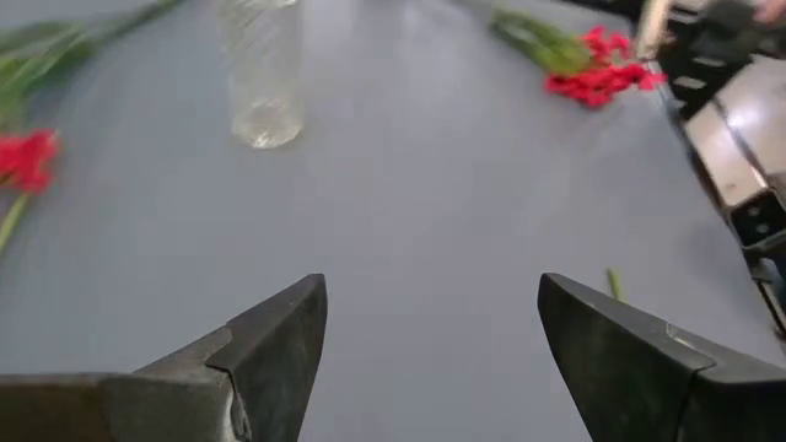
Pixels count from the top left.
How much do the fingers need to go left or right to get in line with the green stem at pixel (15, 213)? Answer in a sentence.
The horizontal offset in the image from the tool tip to the green stem at pixel (15, 213) is 24.6 centimeters to the left.

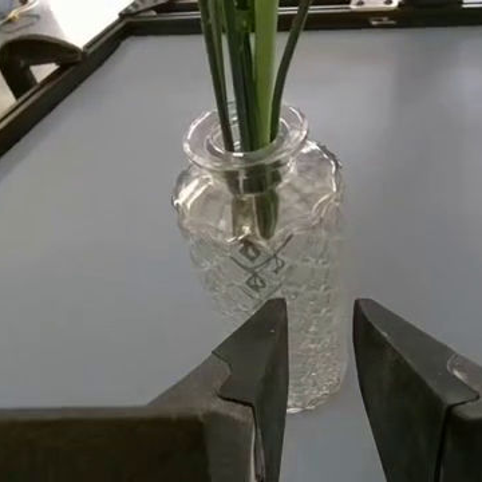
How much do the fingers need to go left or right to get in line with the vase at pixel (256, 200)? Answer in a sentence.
The horizontal offset in the image from the tool tip to the vase at pixel (256, 200) is 1.7 centimeters to the left.

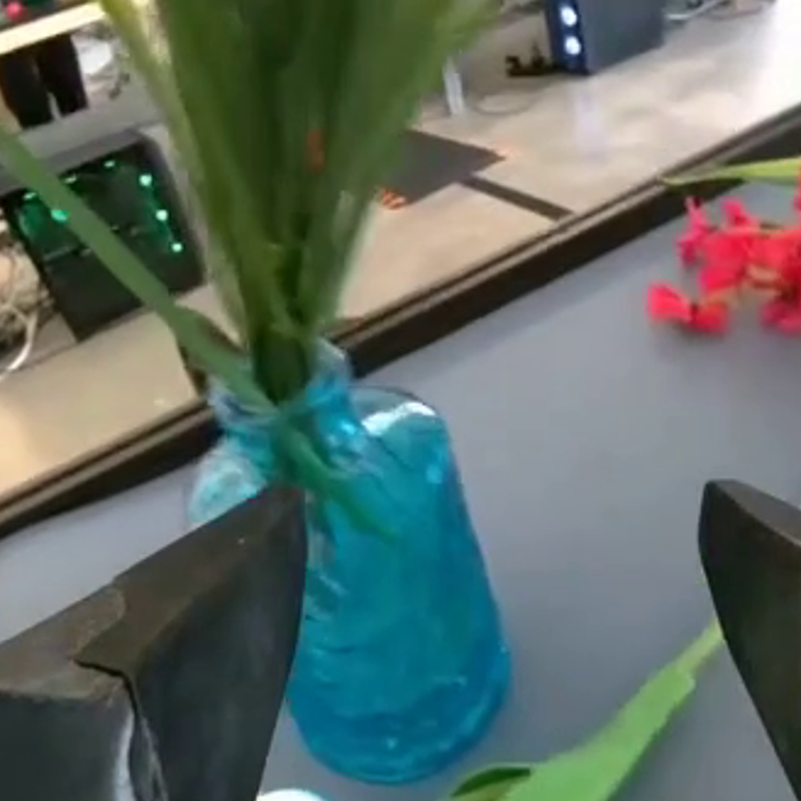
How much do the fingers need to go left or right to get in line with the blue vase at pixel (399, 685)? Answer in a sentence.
The horizontal offset in the image from the tool tip to the blue vase at pixel (399, 685) is 1.8 centimeters to the left.

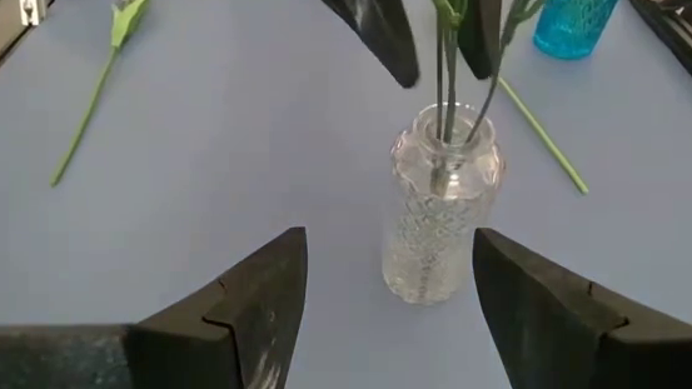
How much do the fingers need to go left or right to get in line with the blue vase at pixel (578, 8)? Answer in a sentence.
The horizontal offset in the image from the tool tip to the blue vase at pixel (578, 8) is 20.4 centimeters to the right.

